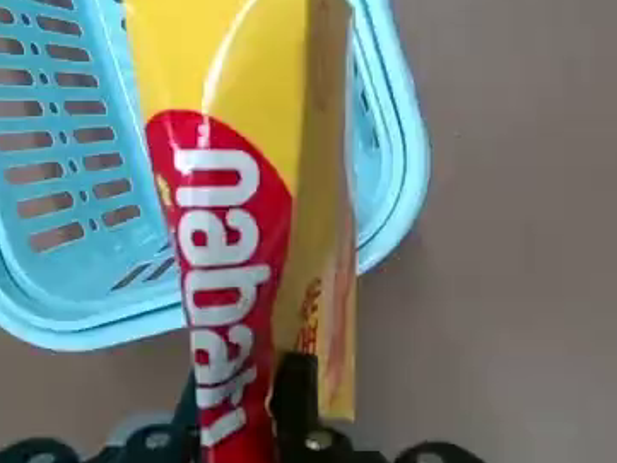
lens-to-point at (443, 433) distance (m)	0.492
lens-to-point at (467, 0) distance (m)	0.440
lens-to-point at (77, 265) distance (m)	0.374
